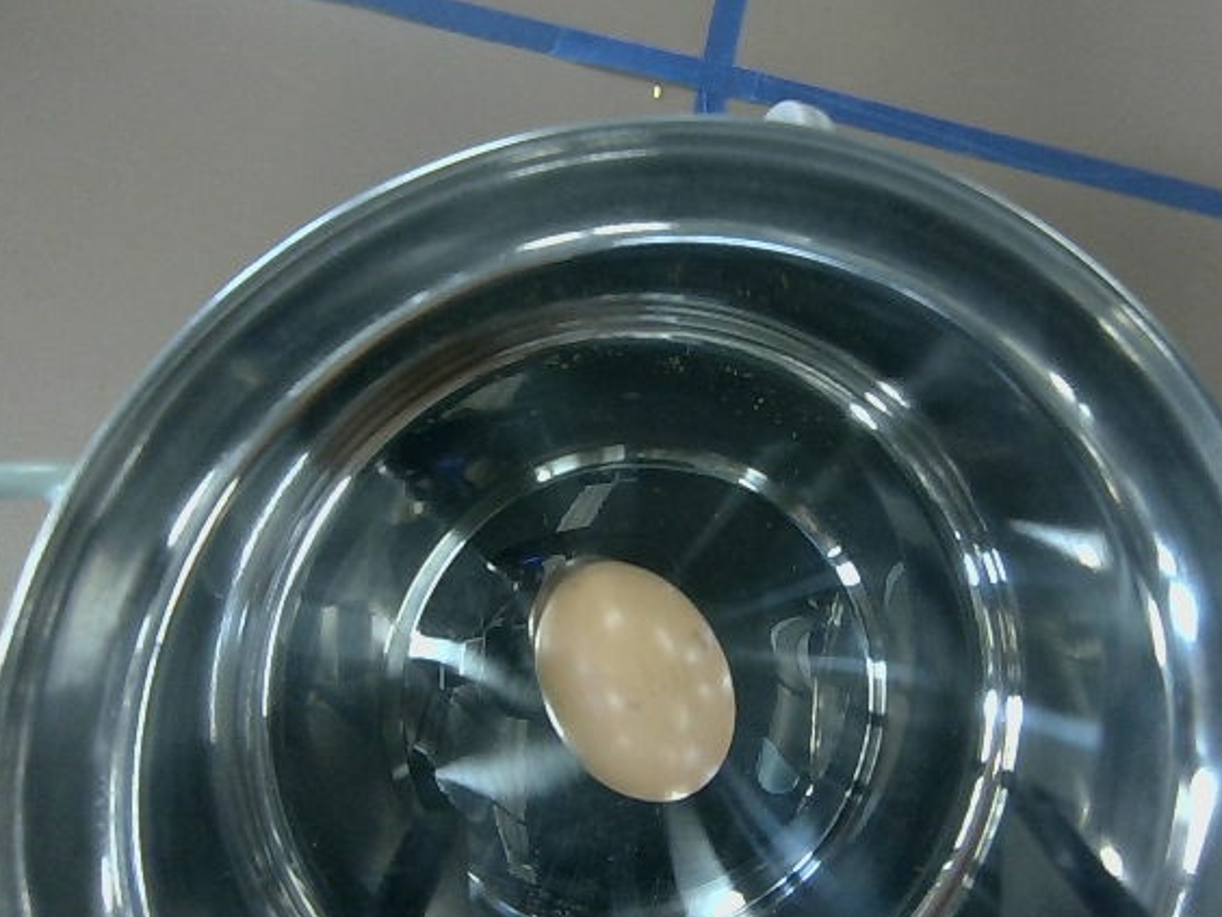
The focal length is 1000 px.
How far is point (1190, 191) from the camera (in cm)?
33.6
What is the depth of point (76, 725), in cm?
16.2
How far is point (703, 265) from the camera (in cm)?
20.2
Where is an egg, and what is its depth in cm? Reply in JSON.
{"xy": [633, 675], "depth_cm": 23.0}
